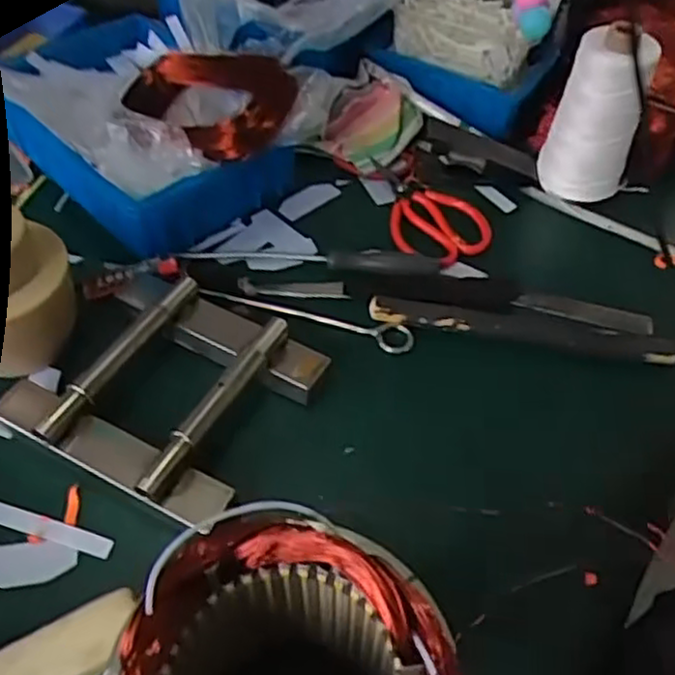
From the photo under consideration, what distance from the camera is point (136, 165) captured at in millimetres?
605

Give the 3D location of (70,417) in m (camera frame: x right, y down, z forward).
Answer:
(-0.196, 0.058, 0.526)

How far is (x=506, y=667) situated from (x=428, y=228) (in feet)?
1.304

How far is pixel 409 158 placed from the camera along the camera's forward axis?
2.460ft

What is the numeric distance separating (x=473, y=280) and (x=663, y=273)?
189 millimetres

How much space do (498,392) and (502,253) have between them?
159 millimetres

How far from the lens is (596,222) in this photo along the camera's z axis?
73.2 cm

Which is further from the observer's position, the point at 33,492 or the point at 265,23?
the point at 265,23

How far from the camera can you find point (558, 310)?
65.2cm

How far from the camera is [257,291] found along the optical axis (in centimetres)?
64.7

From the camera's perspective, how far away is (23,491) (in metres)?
0.517

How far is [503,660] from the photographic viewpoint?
0.459 metres

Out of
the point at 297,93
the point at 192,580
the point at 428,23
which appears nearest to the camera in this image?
the point at 192,580

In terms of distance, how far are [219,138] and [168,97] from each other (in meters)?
0.115

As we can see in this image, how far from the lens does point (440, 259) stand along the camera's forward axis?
2.245 feet

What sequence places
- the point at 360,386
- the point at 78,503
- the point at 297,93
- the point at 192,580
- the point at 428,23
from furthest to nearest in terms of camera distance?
1. the point at 428,23
2. the point at 297,93
3. the point at 360,386
4. the point at 78,503
5. the point at 192,580

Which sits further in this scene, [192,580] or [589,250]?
[589,250]

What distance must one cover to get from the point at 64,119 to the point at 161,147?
0.102m

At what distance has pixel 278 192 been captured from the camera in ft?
2.400

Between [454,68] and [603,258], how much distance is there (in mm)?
259

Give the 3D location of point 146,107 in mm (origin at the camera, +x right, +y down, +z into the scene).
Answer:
(-173, -208, 651)

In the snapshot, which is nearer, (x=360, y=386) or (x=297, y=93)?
(x=360, y=386)

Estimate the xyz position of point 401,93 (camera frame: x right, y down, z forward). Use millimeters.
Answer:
(68, -259, 761)
